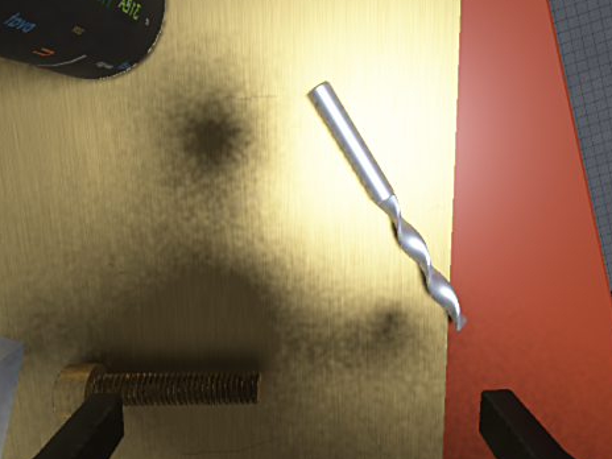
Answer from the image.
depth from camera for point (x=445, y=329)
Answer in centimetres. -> Around 17.2 centimetres.
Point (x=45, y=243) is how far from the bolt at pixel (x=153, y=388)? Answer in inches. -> I'd say 2.6 inches.
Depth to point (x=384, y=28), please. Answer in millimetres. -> Roughly 151 millimetres.
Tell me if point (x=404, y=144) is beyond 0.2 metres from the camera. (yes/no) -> no
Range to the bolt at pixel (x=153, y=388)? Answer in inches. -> That's 6.4 inches.
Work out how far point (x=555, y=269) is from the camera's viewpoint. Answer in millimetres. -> I'd estimate 167 millimetres.
